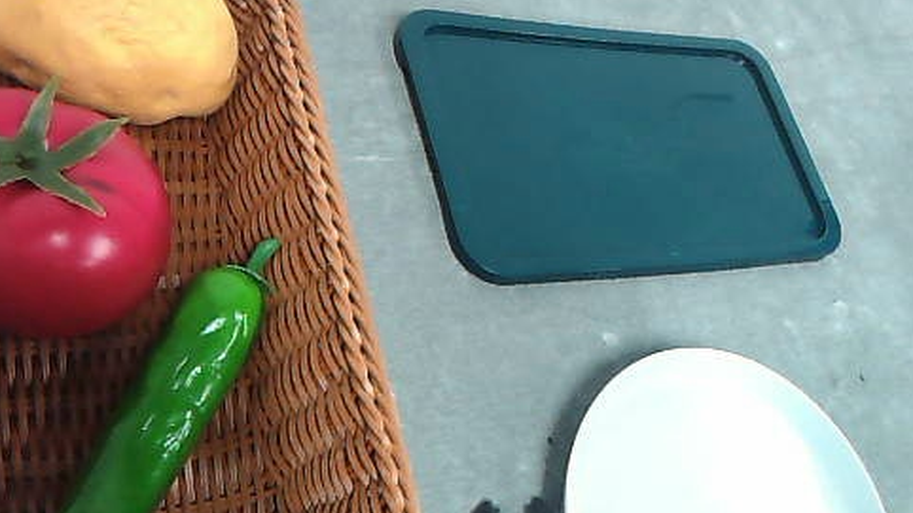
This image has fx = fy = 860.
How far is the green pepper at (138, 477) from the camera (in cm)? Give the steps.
Actual size ~ 2.5 cm
Edges: (97, 452), (165, 494)
Size in the image = sqrt((165 - 97)**2 + (494 - 452)**2) = 80 px
Depth = focal length * actual size / size in the image = 860 * 2.5 / 80 = 26.9 cm
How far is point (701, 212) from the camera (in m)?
0.501
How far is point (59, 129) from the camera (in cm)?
27.6
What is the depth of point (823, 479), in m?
0.449
